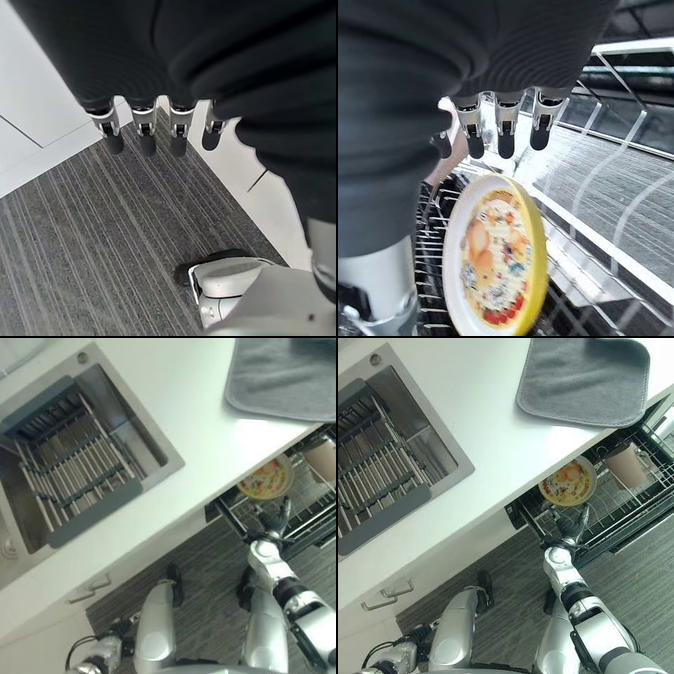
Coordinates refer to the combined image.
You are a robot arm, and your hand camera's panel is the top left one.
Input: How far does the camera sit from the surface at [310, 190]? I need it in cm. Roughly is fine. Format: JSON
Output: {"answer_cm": 6}
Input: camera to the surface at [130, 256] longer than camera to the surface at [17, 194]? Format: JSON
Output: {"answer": false}
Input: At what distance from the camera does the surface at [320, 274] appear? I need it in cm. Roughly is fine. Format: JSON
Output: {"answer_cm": 9}
